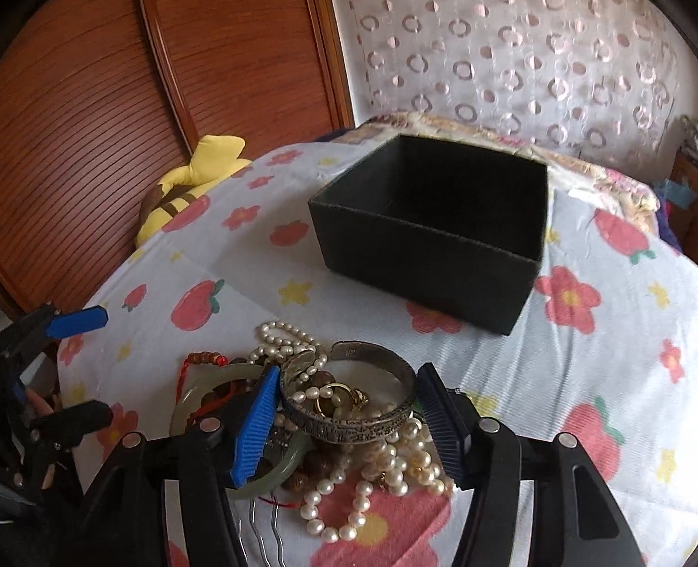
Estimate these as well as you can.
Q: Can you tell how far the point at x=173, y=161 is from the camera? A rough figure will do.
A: 68 centimetres
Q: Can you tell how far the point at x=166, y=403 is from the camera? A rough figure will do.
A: 14 centimetres
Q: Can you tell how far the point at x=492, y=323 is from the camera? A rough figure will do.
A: 14 centimetres
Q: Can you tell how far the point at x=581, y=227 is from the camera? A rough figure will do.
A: 19 centimetres
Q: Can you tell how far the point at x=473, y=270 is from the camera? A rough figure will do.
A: 12 centimetres
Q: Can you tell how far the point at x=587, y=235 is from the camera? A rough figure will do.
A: 18 centimetres
